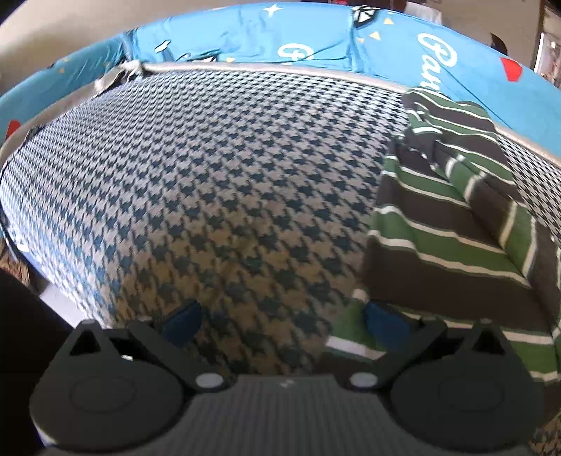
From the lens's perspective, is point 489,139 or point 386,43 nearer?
point 489,139

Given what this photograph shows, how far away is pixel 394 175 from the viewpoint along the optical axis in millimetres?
230

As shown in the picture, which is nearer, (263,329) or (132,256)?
(263,329)

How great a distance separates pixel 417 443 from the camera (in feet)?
0.124

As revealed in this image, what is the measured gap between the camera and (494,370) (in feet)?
0.163

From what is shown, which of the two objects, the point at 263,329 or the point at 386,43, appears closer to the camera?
the point at 263,329

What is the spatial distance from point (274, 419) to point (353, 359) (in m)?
0.092

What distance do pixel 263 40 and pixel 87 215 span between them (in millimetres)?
516

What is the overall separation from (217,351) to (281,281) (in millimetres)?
61

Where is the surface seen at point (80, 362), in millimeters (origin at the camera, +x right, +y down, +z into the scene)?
(-63, 37, 55)

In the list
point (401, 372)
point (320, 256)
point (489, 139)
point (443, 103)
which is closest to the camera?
point (401, 372)

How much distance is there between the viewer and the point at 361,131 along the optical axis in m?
0.302

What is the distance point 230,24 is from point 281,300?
645 mm

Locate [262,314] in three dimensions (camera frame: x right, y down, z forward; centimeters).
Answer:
(-1.5, 4.4, 15.5)

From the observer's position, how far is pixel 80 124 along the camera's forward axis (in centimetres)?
37.3

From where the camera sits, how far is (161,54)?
0.548 meters

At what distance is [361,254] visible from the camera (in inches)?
7.13

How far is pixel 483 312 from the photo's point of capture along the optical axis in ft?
0.460

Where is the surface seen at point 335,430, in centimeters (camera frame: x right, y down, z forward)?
(1.0, 4.0, 4.5)

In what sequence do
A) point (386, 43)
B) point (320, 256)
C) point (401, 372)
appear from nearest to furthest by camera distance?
point (401, 372), point (320, 256), point (386, 43)

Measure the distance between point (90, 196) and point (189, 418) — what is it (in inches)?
11.24

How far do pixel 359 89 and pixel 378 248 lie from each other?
1.187ft

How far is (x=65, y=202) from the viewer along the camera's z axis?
23.0 centimetres
